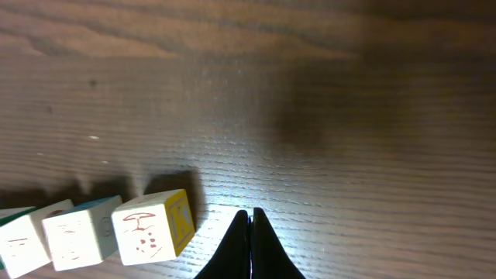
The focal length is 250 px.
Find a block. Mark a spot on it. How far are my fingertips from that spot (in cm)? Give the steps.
Where the fingertips would meet: at (245, 230), depth ≈ 9.5 cm
Block: at (152, 221), depth ≈ 12.7 cm
Forward = object depth − fingertip depth = 12.7 − 9.5 = 3.2 cm
Right of the fingertips ≈ -4.7 cm
Down from the fingertips ≈ 0.7 cm
Distance = √(forward² + right² + down²) = √(3.2² + (-4.7)² + 0.7²) = 5.7 cm
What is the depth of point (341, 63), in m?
0.137
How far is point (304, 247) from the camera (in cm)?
14.6
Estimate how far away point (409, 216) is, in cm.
13.6
